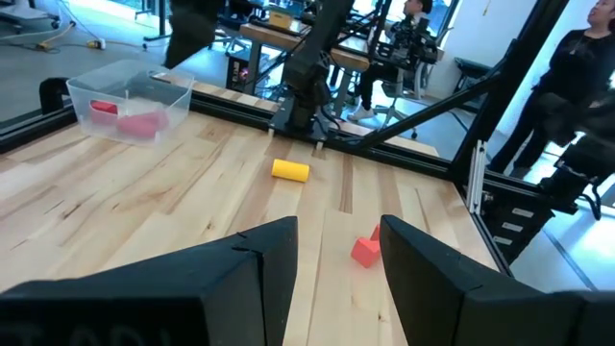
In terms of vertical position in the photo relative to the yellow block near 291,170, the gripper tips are further down.
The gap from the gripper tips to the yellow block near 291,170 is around 41.9 cm.
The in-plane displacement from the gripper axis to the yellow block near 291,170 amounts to 4.4 cm left and 11.6 cm down.
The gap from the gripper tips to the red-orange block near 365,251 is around 30.8 cm.
